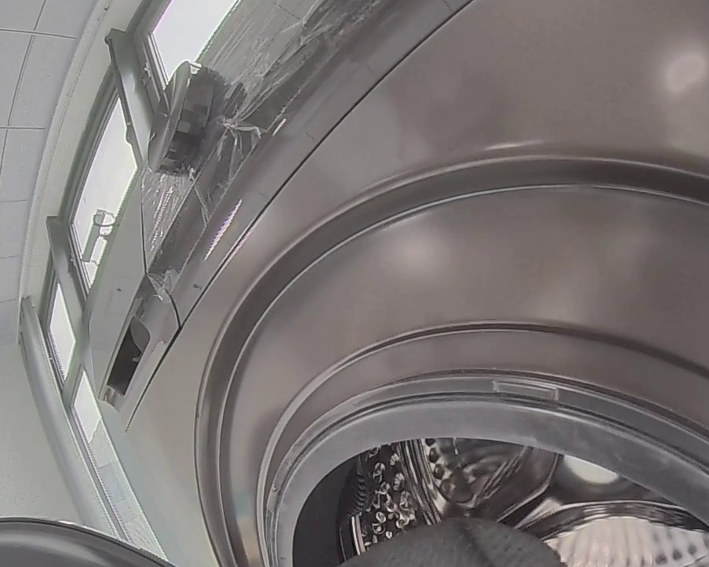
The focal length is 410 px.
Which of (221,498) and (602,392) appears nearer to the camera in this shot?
(602,392)

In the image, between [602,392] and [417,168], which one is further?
[417,168]

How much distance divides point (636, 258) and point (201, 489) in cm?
31.8

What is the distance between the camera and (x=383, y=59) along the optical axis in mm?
143

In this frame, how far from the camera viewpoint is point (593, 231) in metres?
0.107

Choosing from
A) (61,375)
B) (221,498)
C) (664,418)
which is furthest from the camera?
(61,375)

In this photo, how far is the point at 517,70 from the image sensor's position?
0.378ft

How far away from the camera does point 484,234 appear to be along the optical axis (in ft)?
0.424

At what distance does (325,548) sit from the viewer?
243 millimetres

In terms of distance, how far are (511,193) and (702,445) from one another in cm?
9.7

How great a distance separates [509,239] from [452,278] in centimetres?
2.5

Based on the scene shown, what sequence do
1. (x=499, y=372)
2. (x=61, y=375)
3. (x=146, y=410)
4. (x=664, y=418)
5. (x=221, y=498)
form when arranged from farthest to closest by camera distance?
(x=61, y=375), (x=146, y=410), (x=221, y=498), (x=499, y=372), (x=664, y=418)

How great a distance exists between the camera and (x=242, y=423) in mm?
235

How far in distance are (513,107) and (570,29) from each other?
0.029m

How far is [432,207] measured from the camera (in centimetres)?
14.0

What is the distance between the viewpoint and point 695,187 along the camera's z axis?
0.282 ft

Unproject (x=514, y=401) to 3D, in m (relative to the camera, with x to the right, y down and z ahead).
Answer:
(0.053, 0.038, 0.123)

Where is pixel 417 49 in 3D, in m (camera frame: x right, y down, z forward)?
(0.018, -0.081, 0.135)

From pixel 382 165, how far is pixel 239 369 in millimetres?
140

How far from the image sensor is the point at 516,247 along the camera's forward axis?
12.3 centimetres

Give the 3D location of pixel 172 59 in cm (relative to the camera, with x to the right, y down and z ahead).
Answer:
(-81.4, -101.3, 173.1)

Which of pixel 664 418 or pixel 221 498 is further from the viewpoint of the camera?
pixel 221 498

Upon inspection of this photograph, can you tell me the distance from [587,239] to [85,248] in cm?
274.2
